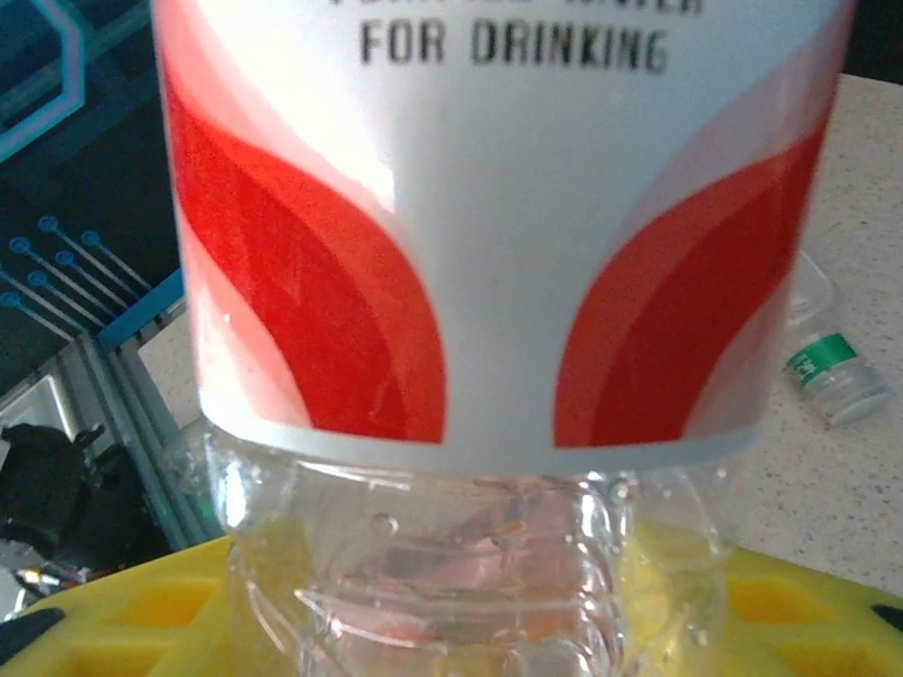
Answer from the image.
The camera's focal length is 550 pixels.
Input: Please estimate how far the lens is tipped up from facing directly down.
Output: 39 degrees
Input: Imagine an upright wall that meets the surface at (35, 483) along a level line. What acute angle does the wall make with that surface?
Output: 4 degrees
